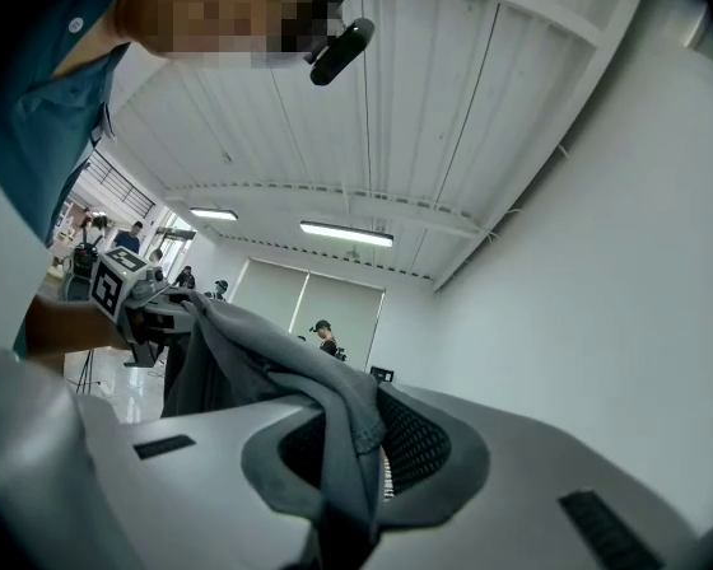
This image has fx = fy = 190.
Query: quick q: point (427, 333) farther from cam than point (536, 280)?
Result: Yes
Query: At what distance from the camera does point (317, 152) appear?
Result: 1.65 m, roughly.
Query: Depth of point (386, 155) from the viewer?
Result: Depth: 1.50 m.
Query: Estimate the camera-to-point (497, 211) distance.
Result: Estimated at 1.41 m.
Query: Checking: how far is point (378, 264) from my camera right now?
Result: Looks like 3.67 m.
